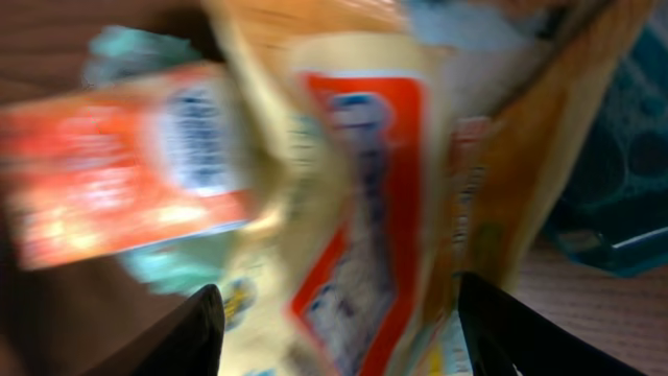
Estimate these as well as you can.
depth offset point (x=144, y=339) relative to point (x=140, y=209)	-4 cm
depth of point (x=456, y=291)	9 cm
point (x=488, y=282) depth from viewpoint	9 cm
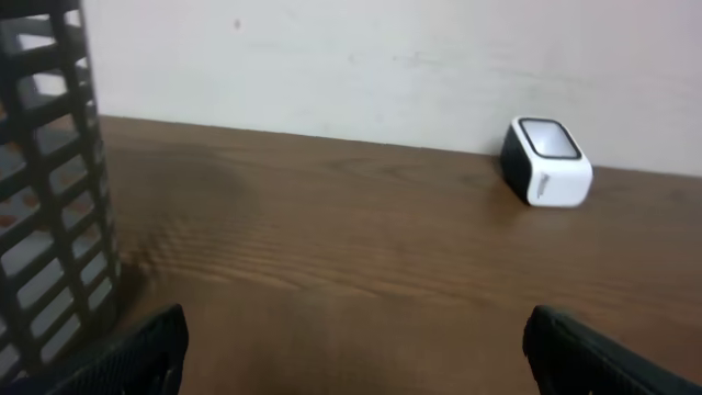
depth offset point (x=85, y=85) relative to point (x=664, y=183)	-40 cm
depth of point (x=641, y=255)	41 cm
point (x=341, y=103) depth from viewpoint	57 cm
